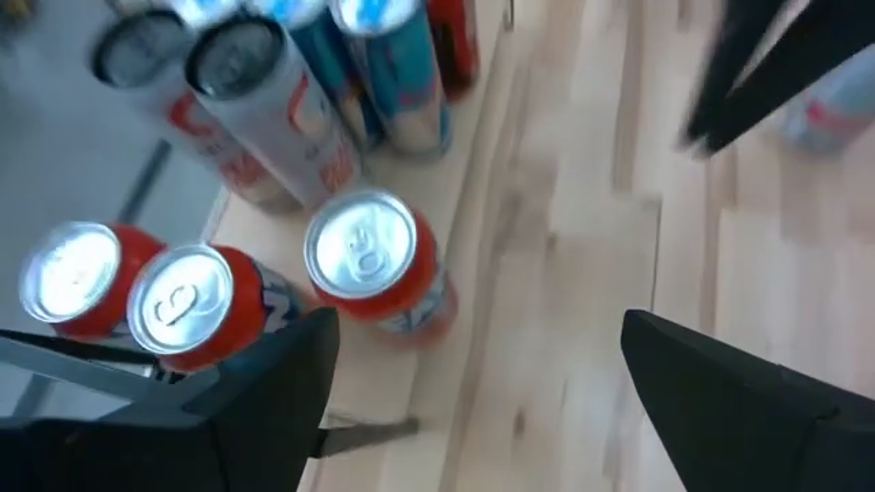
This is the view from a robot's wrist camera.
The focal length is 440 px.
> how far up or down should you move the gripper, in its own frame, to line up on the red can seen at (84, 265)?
down 0.029 meters
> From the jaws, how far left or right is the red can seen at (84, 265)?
left 0.194 meters
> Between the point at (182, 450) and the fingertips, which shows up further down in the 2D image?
the point at (182, 450)
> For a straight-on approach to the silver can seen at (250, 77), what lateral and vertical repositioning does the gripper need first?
left 0.103 meters / up 0.061 meters
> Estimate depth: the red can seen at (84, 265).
0.225 meters
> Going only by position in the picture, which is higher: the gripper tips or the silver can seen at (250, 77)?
the silver can seen at (250, 77)
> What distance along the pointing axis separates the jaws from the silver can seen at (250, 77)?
0.132 meters
